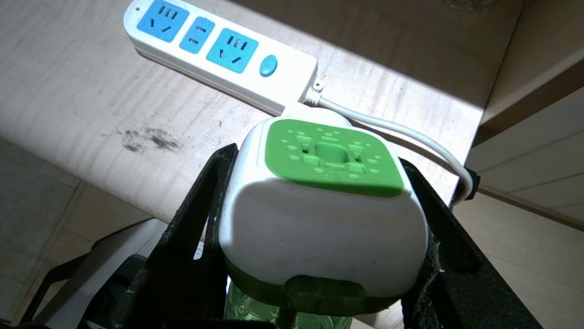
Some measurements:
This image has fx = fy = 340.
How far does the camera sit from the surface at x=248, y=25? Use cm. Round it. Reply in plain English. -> The surface at x=248, y=25 has a depth from the camera of 31 cm.
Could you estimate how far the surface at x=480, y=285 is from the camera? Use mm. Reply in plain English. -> From the viewpoint of this photo, the surface at x=480, y=285 is 72 mm away.
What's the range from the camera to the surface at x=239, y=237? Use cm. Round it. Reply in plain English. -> The surface at x=239, y=237 appears at a camera distance of 8 cm.
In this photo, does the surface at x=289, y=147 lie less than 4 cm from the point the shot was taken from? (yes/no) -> No
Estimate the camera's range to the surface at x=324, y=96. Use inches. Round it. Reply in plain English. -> The estimated depth of the surface at x=324, y=96 from the camera is 12 in.
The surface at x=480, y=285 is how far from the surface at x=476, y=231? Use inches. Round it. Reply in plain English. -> The 3D distance between the surface at x=476, y=231 and the surface at x=480, y=285 comes to 42 in.
